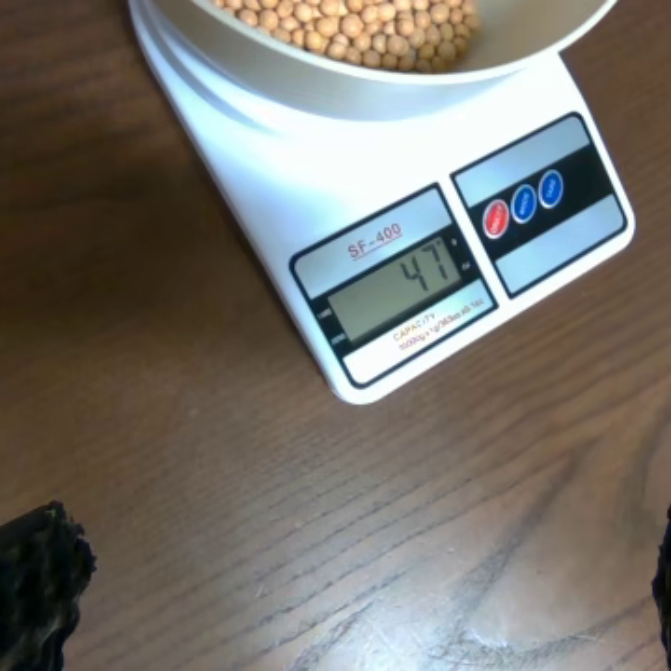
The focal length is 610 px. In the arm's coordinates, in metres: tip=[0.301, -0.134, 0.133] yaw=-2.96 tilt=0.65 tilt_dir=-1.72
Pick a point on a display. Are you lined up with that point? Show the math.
Display: at (420, 273)
Where the gripper would land if it went straight down: (287, 478)
Error right in the picture ≈ 0.046 m
Error up in the picture ≈ 0.078 m
Picture right, in the arm's axes = (cos(yaw), sin(yaw)) = (cos(-2.96), sin(-2.96)) = (-0.984, -0.181)
Picture up, in the arm's axes = (-sin(yaw), cos(yaw)) = (0.181, -0.984)
Move = error right × picture right + error up × picture up = 0.046 × (-0.984, -0.181) + 0.078 × (0.181, -0.984) = (-0.031, -0.085) m
Goal = tip + move = (0.301, -0.134) + (-0.031, -0.085) = (0.270, -0.219) m
Distance to move = √((-0.031)² + (-0.085)²) = 0.090 m
Lined up (within 0.02 m)? 0.090 ≥ 0.02, so no
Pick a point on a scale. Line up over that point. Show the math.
Scale: at (424, 220)
Where the gripper would land if it went straight down: (287, 478)
Error right in the picture ≈ 0.047 m
Error up in the picture ≈ 0.098 m
Picture right, in the arm's axes = (cos(yaw), sin(yaw)) = (cos(-2.96), sin(-2.96)) = (-0.984, -0.181)
Picture up, in the arm's axes = (-sin(yaw), cos(yaw)) = (0.181, -0.984)
Move = error right × picture right + error up × picture up = 0.047 × (-0.984, -0.181) + 0.098 × (0.181, -0.984) = (-0.029, -0.105) m
Goal = tip + move = (0.301, -0.134) + (-0.029, -0.105) = (0.272, -0.239) m
Distance to move = √((-0.029)² + (-0.105)²) = 0.109 m
Lined up to begin with (within 0.02 m)? 0.109 ≥ 0.02, so no
